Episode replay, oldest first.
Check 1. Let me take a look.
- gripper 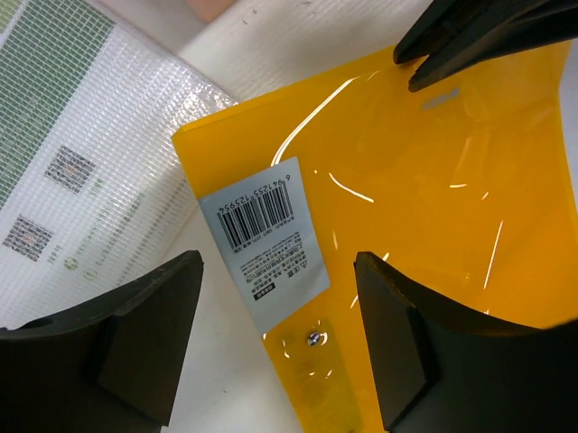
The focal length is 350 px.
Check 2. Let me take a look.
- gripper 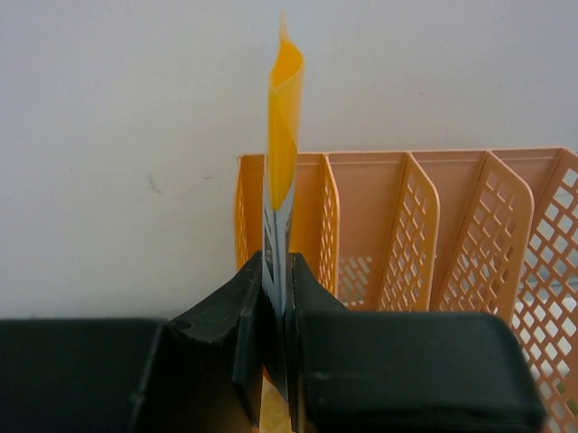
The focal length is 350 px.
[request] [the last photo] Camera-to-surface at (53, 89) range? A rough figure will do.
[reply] The camera is 0.34 meters from the surface at (53, 89).
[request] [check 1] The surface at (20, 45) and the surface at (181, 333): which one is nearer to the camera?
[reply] The surface at (181, 333) sits closer.
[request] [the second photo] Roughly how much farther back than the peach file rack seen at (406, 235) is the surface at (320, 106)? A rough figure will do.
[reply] Approximately 0.05 meters.
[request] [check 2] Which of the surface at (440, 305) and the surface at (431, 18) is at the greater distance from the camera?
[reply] The surface at (440, 305) is deeper.
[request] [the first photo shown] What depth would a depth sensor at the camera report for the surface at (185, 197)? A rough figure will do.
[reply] It's about 0.20 meters away.
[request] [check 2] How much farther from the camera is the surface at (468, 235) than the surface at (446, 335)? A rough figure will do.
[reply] The surface at (468, 235) is 0.34 meters farther back.
